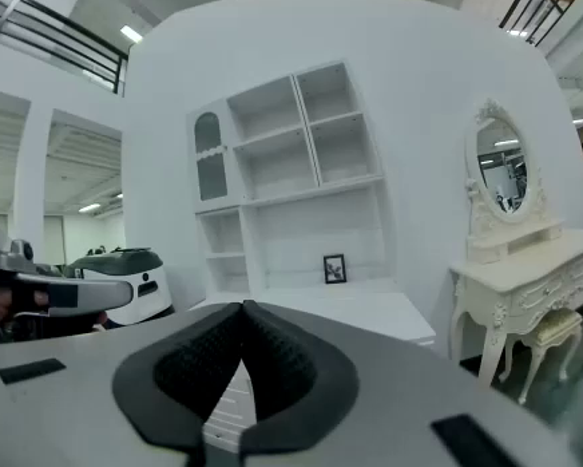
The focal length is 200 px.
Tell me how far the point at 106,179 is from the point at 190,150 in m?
3.926

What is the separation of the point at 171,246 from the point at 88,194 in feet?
15.300

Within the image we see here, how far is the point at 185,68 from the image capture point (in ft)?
4.396

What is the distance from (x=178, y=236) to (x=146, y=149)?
0.945 meters

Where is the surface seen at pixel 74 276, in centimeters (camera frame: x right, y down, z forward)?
(-138.5, 35.2, 86.4)

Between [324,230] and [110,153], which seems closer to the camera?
[324,230]

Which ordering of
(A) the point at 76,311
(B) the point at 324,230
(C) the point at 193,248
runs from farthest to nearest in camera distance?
(C) the point at 193,248 → (B) the point at 324,230 → (A) the point at 76,311

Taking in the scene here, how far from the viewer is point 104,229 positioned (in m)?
4.783

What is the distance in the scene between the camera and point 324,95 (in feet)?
3.827

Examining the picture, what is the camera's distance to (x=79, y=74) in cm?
104.6

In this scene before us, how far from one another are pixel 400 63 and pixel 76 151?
3.888 meters

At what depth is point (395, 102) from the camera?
1.109 metres

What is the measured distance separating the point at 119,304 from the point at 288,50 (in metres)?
1.760

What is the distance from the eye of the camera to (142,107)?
1.481 metres

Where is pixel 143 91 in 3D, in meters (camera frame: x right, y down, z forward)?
(-1.535, -1.524, 1.470)

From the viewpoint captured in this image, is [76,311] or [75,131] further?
[75,131]

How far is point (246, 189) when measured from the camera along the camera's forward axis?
3.854 feet

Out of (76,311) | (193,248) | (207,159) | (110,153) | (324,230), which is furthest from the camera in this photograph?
(110,153)

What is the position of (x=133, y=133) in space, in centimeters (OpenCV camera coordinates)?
(-162.2, -103.1, 152.6)

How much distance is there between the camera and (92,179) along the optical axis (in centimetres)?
292.3

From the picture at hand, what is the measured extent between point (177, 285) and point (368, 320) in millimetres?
1443

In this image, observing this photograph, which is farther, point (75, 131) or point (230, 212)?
point (75, 131)

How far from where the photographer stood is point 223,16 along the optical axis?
1225 mm
